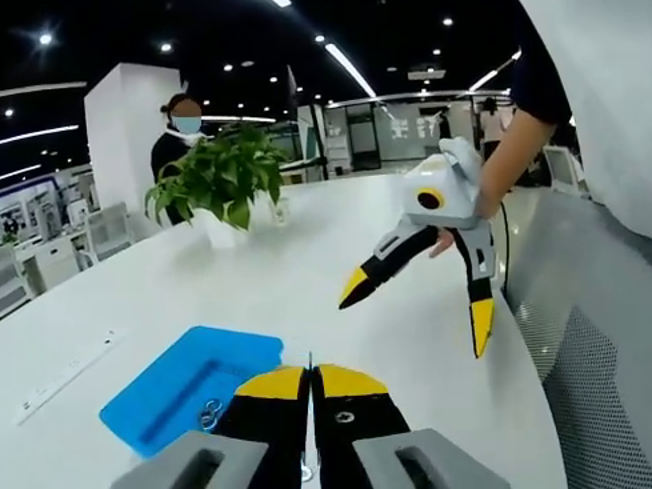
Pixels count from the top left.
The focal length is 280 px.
What's the distance from my viewpoint to pixel (x=523, y=287)? about 32.7cm
For this image, determine the depth of pixel (x=127, y=244). about 217.7cm
How far away from the viewer does pixel (x=548, y=252) sit? about 28.7cm
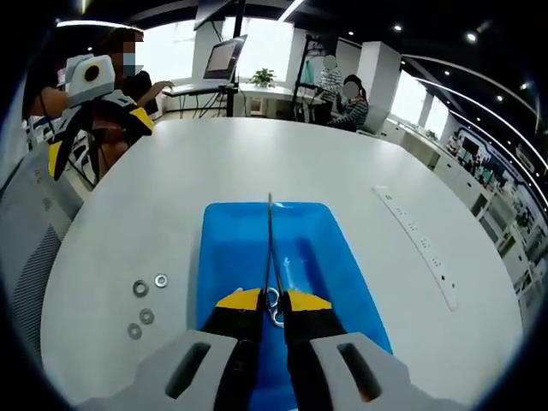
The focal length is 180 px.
What's the distance from my viewpoint to pixel (x=375, y=262)? about 19.9cm
For this image, determine the depth of pixel (x=281, y=59). about 302.5cm
How far away from the viewer does pixel (x=273, y=88) sit? about 239.6cm
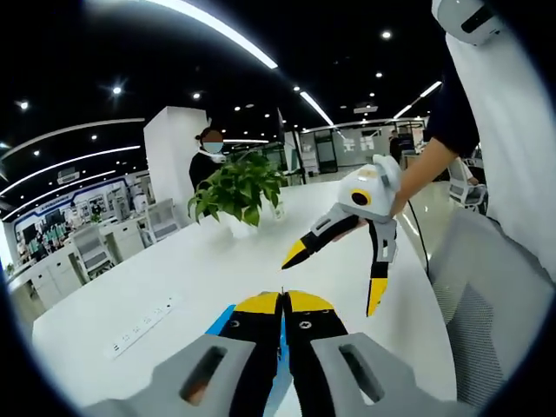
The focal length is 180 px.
What's the distance from my viewpoint to the leafy potted plant at (x=239, y=192)? about 64.4cm
For this image, determine the depth of pixel (x=365, y=157). about 528.7cm
How far away from the viewer does pixel (x=201, y=334) sit? about 27.0cm
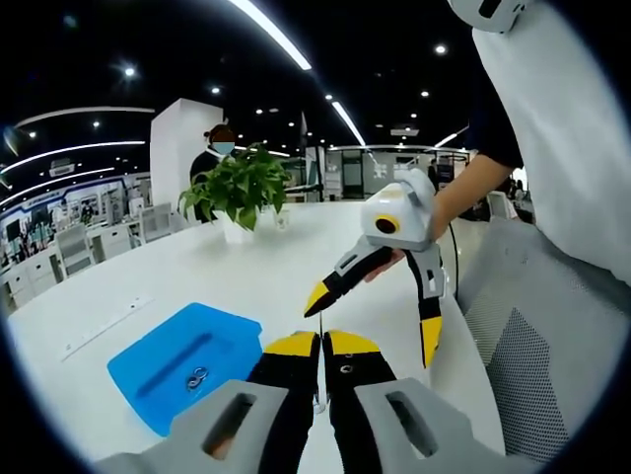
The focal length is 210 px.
What's the distance from my viewpoint to pixel (x=478, y=216)? about 408.9cm
For this image, determine the depth of the potted plant at (x=237, y=188). about 57.9cm
How far away from the viewer does pixel (x=156, y=151) sit? about 253.3cm
